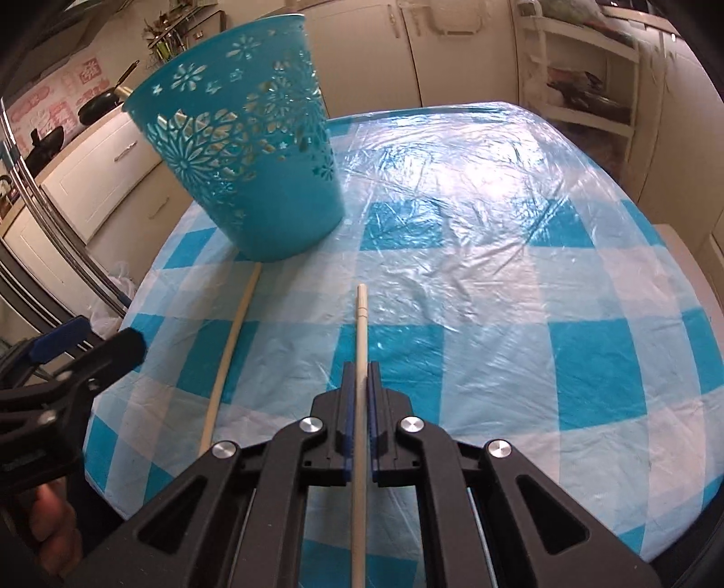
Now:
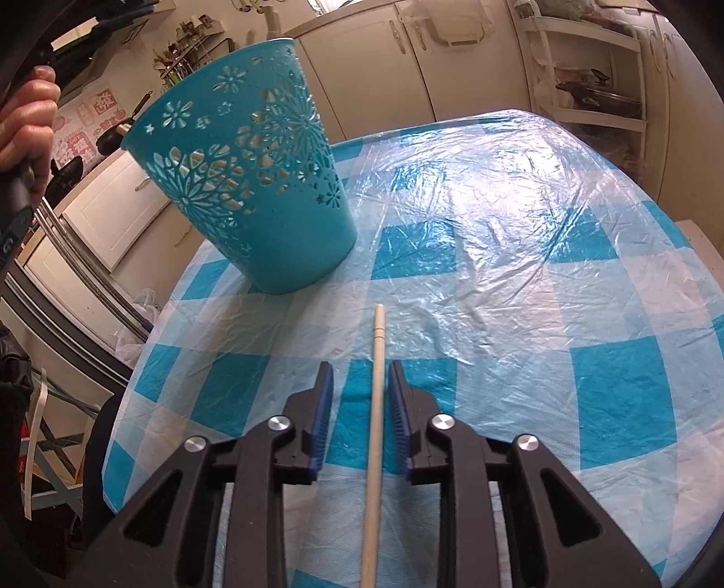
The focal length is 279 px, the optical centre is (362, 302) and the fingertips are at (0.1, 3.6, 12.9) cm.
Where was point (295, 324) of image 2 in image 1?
[284, 291]
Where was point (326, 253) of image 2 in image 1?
[317, 224]
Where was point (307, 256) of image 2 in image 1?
[298, 226]
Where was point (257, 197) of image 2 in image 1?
[257, 165]
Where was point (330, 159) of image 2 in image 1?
[327, 133]
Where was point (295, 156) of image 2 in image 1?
[297, 127]
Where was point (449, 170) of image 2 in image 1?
[436, 153]
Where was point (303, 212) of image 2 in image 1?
[299, 182]
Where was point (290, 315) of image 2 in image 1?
[280, 282]
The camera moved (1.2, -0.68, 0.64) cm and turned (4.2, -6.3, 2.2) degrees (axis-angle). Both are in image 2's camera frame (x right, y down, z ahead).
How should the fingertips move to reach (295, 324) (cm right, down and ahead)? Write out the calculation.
In image 1: (284, 291)
Lens distortion: small
Corrected for the turn = (284, 291) rotated by (-4.2, 6.3, -2.2) degrees = (316, 314)
Shift in x = 316 - 295 = 21 px
Pixels from centre = 316 - 362 = -46 px
Depth = (focal length * move right - pixels from centre * move ahead) / shift = (279 * 1.2 - (-46) * 0.64) / 21 = (334.8 - (-29.44)) / 21 = 364.24 / 21 = 17.3 cm
Right of the camera = (x - centre x) * depth / focal length = (295 - 362) * 17.3 / 279 = -4.2 cm
Down from the camera = (y - centre y) * depth / focal length = (324 - 302) * 17.3 / 279 = 1.4 cm
From the fingertips = (right, down, depth) - fingertips = (-4.2, 1.4, 17.3) - (0.1, 3.6, 12.9) = (-4.3, -2.2, 4.4) cm
Between the fingers? no
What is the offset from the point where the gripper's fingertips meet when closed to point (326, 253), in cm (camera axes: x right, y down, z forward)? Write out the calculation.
In image 1: (317, 224)
Lens distortion: too large to triangulate
Depth by eye ~ 18.9 cm
Right of the camera = (x - centre x) * depth / focal length = (326 - 362) * 18.9 / 279 = -2.4 cm
Down from the camera = (y - centre y) * depth / focal length = (253 - 302) * 18.9 / 279 = -3.3 cm
From the fingertips = (right, down, depth) - fingertips = (-2.4, -3.3, 18.9) - (0.1, 3.6, 12.9) = (-2.5, -6.9, 6.0) cm
Between the fingers? no
